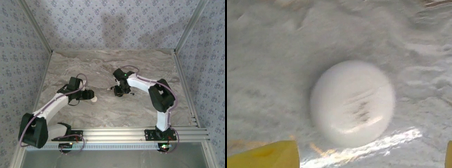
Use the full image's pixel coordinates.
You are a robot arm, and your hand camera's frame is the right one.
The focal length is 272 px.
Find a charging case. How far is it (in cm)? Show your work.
Pixel: (352, 103)
Opposite edges: (325, 137), (379, 69)
Size in the image = √((379 − 325)² + (137 − 69)²) = 87 px
Physical size ≈ 4.8 cm
Depth = focal length × physical size / size in the image = 272 × 4.8 / 87 = 15.0 cm
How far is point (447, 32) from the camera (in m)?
0.20
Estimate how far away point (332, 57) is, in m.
0.16
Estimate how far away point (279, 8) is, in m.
0.15
